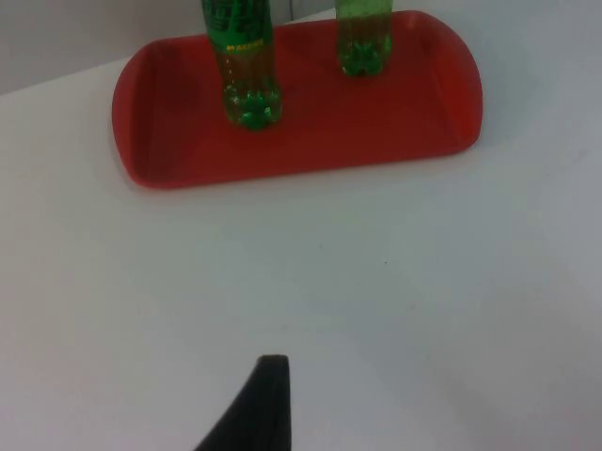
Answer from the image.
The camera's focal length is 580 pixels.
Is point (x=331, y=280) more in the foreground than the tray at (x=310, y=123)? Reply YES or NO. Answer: YES
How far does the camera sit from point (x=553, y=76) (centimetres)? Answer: 64.7 cm
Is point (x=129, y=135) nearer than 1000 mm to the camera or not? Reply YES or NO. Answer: YES
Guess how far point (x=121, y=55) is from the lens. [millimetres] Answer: 719 mm
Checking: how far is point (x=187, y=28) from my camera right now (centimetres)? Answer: 73.3 cm
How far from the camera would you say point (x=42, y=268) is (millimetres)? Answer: 515 mm
